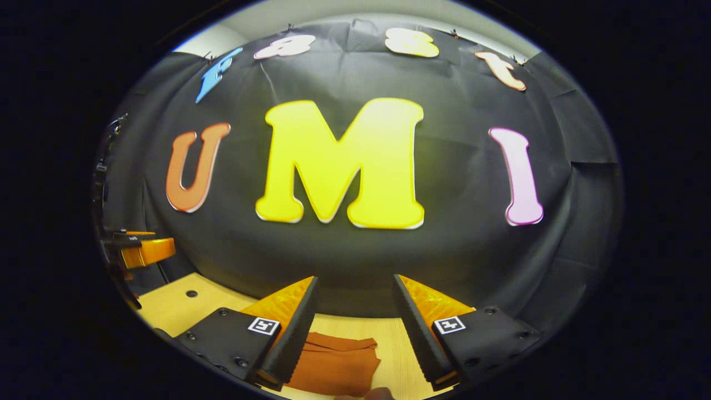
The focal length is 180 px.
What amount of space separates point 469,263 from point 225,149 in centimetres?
69.4

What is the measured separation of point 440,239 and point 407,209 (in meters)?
0.10

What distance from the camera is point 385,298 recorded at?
37.6 cm

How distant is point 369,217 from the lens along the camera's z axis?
33.5 cm

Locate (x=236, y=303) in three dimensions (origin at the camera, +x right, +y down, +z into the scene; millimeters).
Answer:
(-399, 373, 401)

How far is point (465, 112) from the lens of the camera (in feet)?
1.08

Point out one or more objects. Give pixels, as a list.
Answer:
- worktop (171,306)
- garment (336,367)

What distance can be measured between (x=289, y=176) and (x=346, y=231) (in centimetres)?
17.4

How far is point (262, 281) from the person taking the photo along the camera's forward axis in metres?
0.39

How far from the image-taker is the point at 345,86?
34.6 cm

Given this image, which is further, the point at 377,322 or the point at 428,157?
the point at 377,322

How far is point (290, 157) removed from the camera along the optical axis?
0.34 m

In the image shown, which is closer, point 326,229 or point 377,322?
point 326,229

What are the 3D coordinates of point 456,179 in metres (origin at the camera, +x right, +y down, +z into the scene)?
(0.209, -0.060, 0.324)

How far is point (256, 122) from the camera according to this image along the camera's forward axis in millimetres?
349

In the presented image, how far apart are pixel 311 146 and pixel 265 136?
129 millimetres

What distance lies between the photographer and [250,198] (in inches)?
13.93
